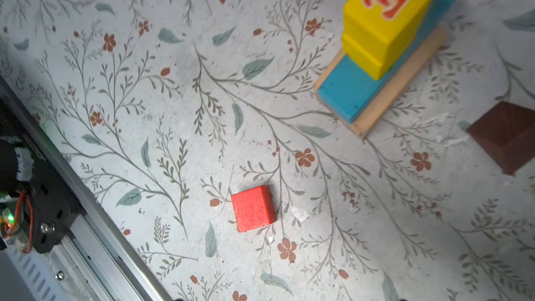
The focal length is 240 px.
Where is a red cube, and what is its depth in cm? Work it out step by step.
Location: (254, 208)
Edges: (234, 213), (273, 203)
Span in the image = sqrt((273 - 234)**2 + (213 - 203)**2) = 40 px
Physical span ~ 3.3 cm
Distance = focal length * physical span / span in the image = 240 * 3.3 / 40 = 19.8 cm
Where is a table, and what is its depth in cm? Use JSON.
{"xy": [330, 245], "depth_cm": 19.1}
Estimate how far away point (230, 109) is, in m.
0.217
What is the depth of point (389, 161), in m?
0.182
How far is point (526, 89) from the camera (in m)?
0.161
